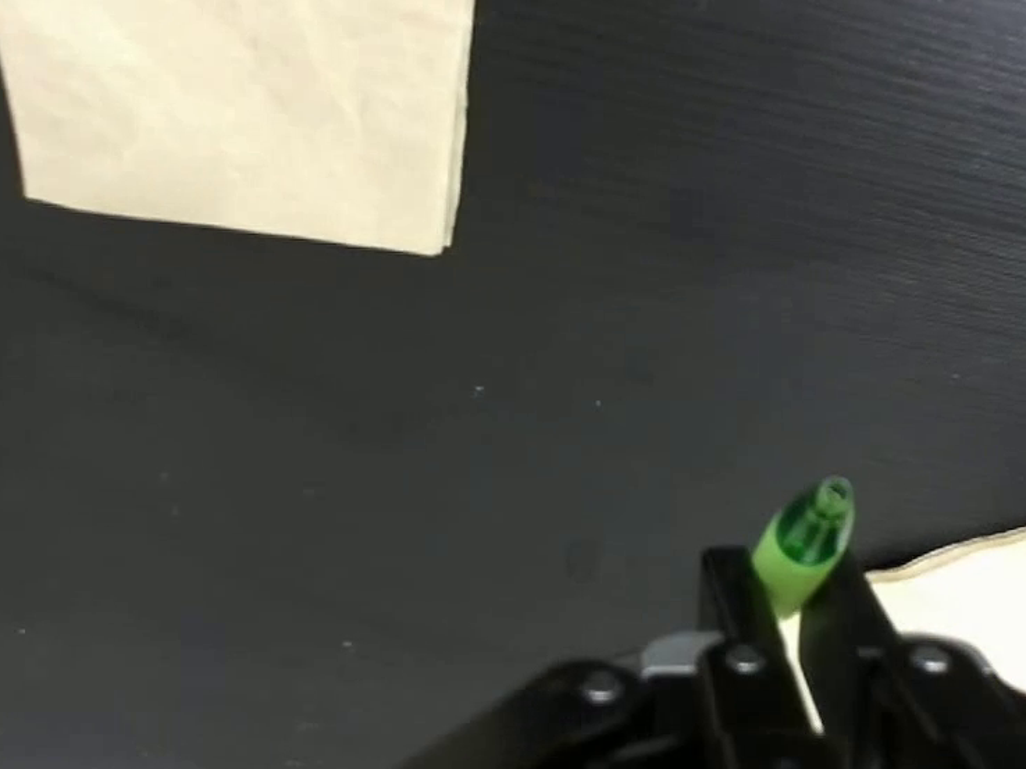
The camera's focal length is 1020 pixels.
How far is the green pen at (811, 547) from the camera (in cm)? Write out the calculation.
True size ~ 1.2 cm
Edge pixels: (772, 517), (836, 566)
Size in the image = sqrt((836 - 772)**2 + (566 - 517)**2) = 81 px
Distance = focal length * true size / size in the image = 1020 * 1.2 / 81 = 15.1 cm
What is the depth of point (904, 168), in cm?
27.5
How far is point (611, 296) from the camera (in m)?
0.29
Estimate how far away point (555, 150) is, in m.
0.26
